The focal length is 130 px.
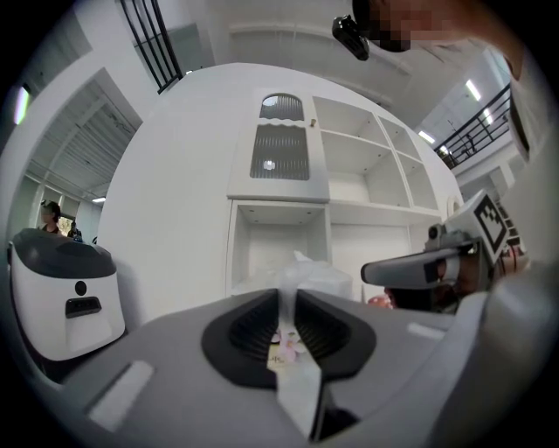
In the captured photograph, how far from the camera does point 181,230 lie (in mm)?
565

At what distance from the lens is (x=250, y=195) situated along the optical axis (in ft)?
1.172

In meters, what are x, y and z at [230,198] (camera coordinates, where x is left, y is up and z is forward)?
(0.149, 0.075, 0.361)

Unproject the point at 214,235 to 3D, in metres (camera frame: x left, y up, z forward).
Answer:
(0.311, -0.054, 0.570)

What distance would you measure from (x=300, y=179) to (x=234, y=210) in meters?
0.211

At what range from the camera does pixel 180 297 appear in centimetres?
49.2

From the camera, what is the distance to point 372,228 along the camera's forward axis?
0.647 meters

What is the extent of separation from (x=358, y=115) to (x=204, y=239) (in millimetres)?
1109

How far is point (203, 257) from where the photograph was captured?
0.544 metres

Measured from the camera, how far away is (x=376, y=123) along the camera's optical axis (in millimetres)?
550

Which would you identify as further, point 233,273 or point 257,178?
point 257,178

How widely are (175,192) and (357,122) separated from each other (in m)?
1.174

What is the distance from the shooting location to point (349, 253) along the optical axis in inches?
23.82

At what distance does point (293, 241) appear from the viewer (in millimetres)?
594

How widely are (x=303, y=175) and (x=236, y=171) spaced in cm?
20.5

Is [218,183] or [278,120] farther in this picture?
[218,183]

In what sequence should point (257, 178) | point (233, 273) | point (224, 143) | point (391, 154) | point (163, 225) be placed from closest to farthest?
point (233, 273)
point (257, 178)
point (391, 154)
point (163, 225)
point (224, 143)
